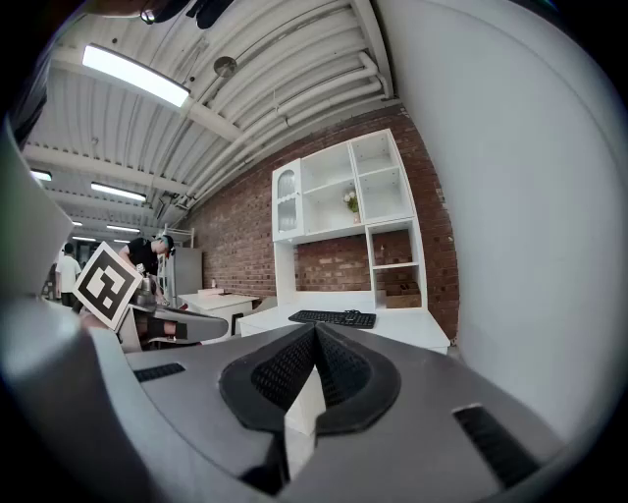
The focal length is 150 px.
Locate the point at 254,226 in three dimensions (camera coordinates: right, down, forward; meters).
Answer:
(-0.758, -0.293, 1.763)

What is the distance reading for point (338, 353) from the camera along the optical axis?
77 millimetres

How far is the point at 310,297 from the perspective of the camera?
1234 mm

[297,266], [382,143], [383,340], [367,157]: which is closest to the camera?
[383,340]

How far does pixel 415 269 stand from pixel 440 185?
0.703 m

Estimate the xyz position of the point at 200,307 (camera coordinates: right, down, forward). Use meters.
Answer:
(-1.111, 0.563, 1.173)

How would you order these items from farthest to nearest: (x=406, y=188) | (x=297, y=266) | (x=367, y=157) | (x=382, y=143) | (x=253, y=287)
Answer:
(x=253, y=287)
(x=297, y=266)
(x=367, y=157)
(x=382, y=143)
(x=406, y=188)

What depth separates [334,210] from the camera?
1.186 metres

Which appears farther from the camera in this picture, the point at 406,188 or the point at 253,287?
the point at 253,287

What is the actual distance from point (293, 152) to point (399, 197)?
1324 mm

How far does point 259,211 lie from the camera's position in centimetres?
174.1

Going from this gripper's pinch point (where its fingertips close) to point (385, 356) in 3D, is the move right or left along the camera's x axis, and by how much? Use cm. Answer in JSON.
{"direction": "right", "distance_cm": 4.1}

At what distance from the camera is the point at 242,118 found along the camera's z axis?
144.2 cm

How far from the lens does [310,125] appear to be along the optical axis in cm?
134.5

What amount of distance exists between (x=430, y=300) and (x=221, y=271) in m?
2.591

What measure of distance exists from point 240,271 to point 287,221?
46.15 inches

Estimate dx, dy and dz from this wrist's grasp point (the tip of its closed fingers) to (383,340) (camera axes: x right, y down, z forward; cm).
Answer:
(4.7, 0.1, -3.1)

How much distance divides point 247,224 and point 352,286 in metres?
1.503

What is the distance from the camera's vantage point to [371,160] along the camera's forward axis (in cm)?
107.3

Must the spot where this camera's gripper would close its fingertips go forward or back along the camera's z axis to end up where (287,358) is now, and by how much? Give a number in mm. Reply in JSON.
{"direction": "back", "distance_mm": 35}

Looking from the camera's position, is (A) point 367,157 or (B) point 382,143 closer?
(B) point 382,143

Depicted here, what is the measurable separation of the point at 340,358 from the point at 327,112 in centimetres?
189.8

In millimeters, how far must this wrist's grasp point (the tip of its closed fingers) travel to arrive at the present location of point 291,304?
1132

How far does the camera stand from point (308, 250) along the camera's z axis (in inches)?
53.87

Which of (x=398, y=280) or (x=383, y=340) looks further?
(x=398, y=280)

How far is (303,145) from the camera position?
4.977 ft

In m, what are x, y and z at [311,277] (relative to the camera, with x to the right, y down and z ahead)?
(-0.035, 0.252, 1.335)
